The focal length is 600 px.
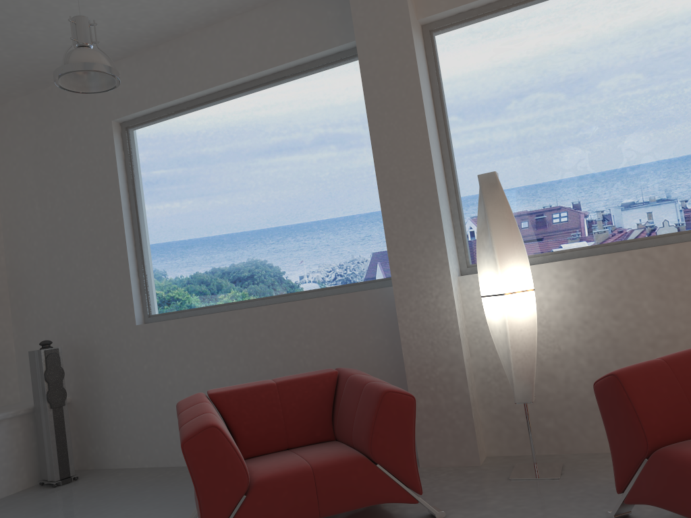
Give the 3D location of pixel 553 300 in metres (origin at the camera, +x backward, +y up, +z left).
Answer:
(-3.79, -0.26, -1.32)

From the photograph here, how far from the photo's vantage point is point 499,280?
3.44 metres

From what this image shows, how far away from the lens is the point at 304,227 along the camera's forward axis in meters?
4.63

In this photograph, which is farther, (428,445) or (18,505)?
(18,505)

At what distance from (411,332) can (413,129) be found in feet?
4.40

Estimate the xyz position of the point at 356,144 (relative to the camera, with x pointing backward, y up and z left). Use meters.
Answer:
(-4.46, 0.86, -0.08)

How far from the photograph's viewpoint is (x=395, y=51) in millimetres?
4007

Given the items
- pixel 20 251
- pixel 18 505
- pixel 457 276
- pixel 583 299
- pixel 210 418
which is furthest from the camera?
pixel 20 251

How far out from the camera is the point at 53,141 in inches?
217

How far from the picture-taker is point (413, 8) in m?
4.12

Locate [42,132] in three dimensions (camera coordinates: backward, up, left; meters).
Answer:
(-5.56, 1.18, 2.81)

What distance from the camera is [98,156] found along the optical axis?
5296 millimetres

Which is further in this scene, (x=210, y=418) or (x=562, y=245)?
(x=562, y=245)

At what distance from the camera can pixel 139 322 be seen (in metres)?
5.15

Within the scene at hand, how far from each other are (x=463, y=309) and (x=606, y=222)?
106 cm

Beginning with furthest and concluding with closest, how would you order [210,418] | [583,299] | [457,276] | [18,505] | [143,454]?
[143,454] → [18,505] → [457,276] → [583,299] → [210,418]

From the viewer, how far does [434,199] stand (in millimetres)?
3893

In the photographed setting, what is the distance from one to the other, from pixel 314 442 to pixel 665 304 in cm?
222

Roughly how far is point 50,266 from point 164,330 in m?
1.42

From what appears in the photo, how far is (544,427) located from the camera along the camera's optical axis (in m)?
3.80

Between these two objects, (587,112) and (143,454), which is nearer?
(587,112)

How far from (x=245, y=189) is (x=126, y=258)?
1257 mm

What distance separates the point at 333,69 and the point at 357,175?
0.85 m
